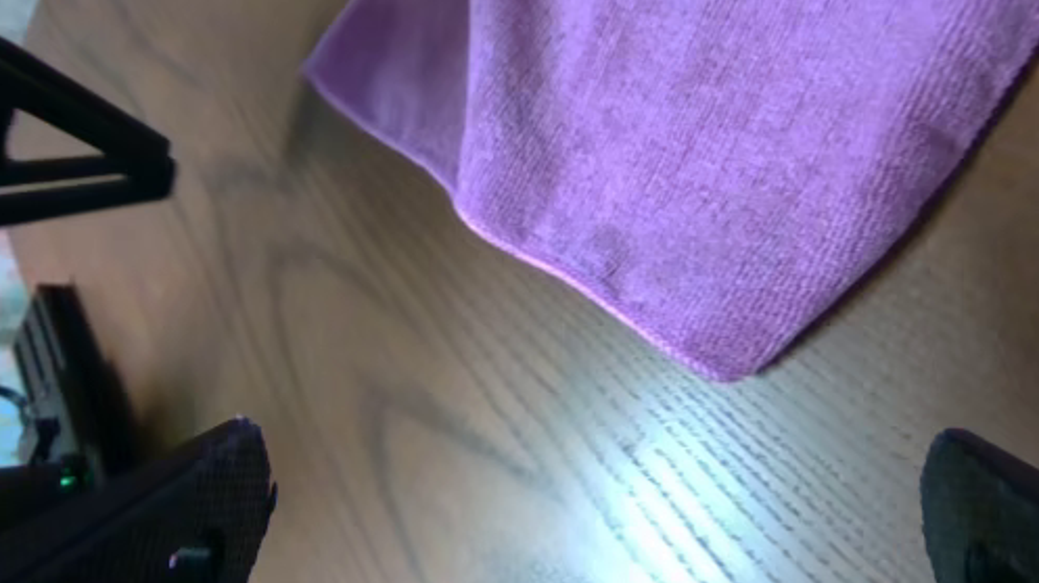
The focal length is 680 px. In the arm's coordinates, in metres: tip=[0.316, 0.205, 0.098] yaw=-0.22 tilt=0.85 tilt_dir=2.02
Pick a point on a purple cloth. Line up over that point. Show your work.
Purple cloth: pixel (686, 53)
Spot straight below the gripper: (823, 427)
Offset right in the picture ~ -0.035 m
Offset up in the picture ~ 0.116 m
Picture right, in the arm's axes = (cos(yaw), sin(yaw)) = (cos(-0.22), sin(-0.22)) = (0.976, -0.218)
Picture up, in the arm's axes = (-sin(yaw), cos(yaw)) = (0.218, 0.976)
Move = offset right * picture right + offset up * picture up = -0.035 * (0.976, -0.218) + 0.116 * (0.218, 0.976) = (-0.009, 0.121) m
Goal = tip + move = (0.316, 0.205) + (-0.009, 0.121) = (0.307, 0.326) m
Length of the move = sqrt((-0.009)**2 + 0.121**2) = 0.121 m
Lined up before moving (within 0.02 m)? 0.121 >= 0.02, so no
